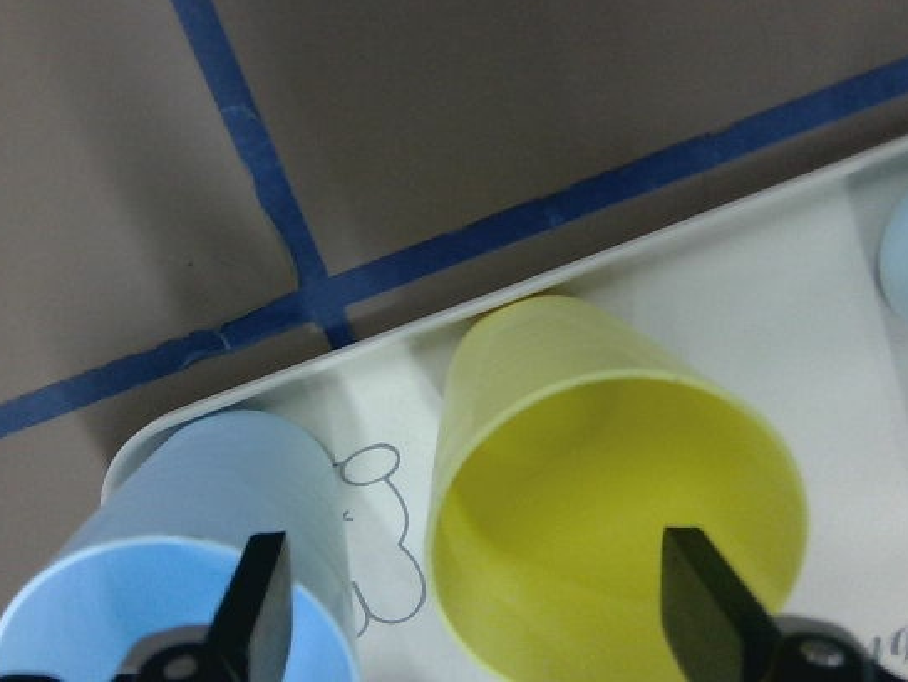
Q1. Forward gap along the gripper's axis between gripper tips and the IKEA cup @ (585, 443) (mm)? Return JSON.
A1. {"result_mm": 68}

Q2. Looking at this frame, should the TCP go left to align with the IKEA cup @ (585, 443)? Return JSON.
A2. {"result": false}

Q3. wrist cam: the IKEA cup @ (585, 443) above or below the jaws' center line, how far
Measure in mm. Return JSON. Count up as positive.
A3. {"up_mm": 3}

